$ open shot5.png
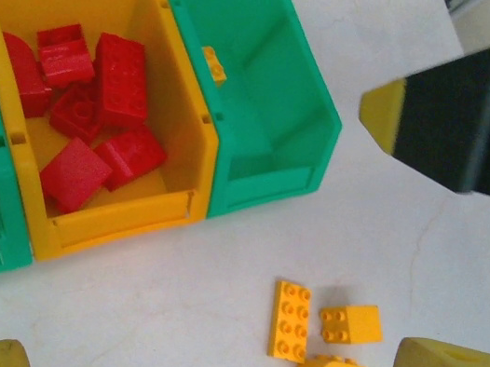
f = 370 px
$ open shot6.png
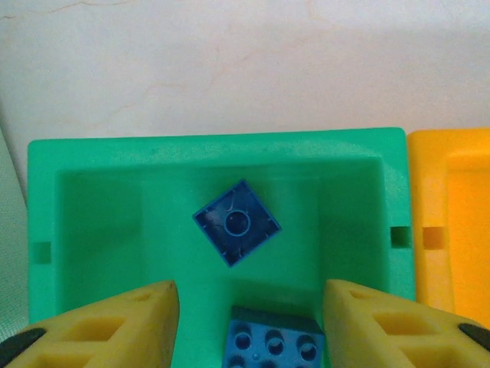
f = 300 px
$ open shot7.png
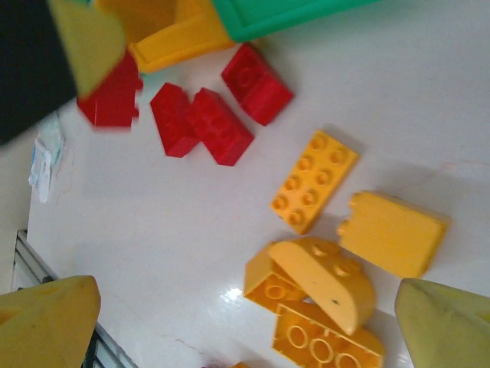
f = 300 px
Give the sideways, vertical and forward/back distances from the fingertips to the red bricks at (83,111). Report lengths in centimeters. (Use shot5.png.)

To get to the red bricks at (83,111): 9.0cm left, 3.0cm up and 20.0cm forward.

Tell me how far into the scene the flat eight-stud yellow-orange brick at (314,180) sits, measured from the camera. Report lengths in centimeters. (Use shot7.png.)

The flat eight-stud yellow-orange brick at (314,180) sits about 18.9cm away.

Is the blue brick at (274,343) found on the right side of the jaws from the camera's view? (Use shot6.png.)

Yes

